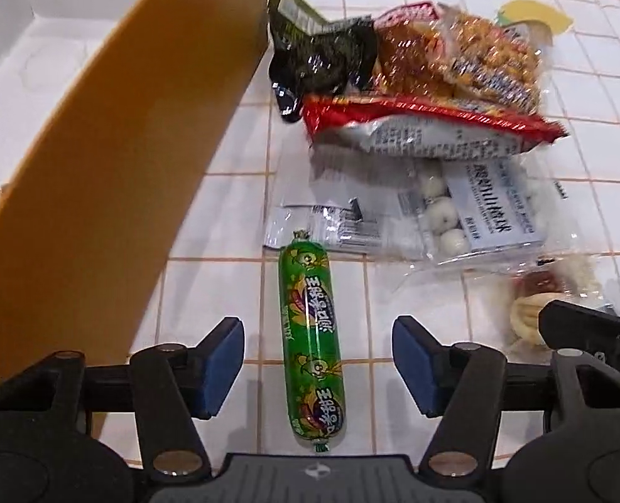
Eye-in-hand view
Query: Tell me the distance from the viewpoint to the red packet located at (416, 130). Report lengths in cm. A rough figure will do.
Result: 18 centimeters.
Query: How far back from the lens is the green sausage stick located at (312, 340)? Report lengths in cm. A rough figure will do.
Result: 18 centimeters.
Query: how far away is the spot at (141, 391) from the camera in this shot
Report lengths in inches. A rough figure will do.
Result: 3 inches.
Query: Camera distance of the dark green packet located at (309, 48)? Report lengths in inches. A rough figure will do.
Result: 10 inches.
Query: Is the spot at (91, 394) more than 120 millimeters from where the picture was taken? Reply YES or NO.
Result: NO.
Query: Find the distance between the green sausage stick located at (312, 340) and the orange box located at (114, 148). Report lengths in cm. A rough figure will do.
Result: 10 centimeters.
